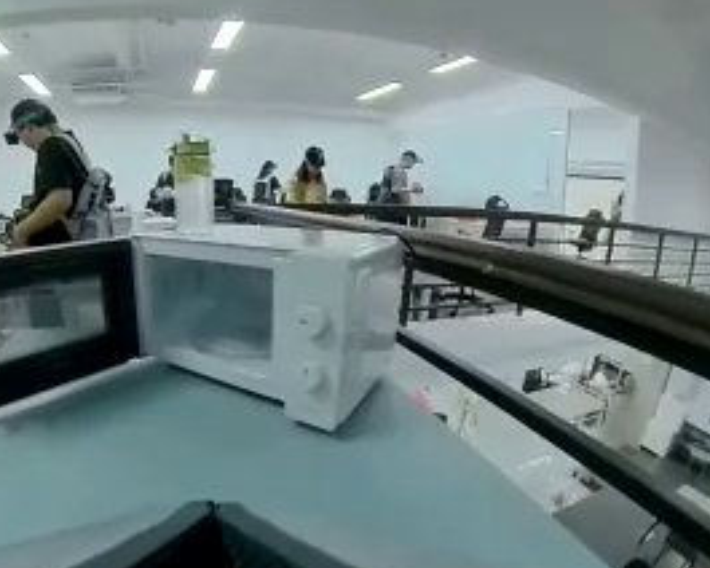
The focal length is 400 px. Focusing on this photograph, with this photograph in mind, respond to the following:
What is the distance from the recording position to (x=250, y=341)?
0.72m

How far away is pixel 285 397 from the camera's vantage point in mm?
559

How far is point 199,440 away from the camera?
1.634ft

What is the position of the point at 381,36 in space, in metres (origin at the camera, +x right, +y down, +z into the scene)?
(0.257, -1.656, 2.579)

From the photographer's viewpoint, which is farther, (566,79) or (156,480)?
(566,79)

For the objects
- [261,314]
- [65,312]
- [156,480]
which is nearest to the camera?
[156,480]

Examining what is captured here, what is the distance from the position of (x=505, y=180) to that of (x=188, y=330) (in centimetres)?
559.8

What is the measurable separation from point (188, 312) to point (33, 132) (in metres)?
1.49

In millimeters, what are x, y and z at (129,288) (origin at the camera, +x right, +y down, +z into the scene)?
(-401, 6, 649)

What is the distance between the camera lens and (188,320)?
0.73 m

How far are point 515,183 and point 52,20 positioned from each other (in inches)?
212.62

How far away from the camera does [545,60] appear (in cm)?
320.7

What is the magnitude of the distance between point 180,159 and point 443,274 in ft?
1.67

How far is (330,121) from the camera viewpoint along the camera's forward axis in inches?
230.92

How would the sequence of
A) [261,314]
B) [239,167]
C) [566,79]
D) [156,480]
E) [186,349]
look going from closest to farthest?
[156,480], [186,349], [261,314], [566,79], [239,167]

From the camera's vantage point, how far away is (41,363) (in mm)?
512

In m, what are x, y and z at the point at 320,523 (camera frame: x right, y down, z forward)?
(-0.025, 0.255, 0.397)

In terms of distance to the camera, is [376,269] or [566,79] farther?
[566,79]

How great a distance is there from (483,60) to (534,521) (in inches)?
133.20

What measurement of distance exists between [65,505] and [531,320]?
4.06 metres

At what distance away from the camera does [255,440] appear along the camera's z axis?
52.1cm

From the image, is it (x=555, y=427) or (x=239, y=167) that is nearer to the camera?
(x=555, y=427)

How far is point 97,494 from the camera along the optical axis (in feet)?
1.18
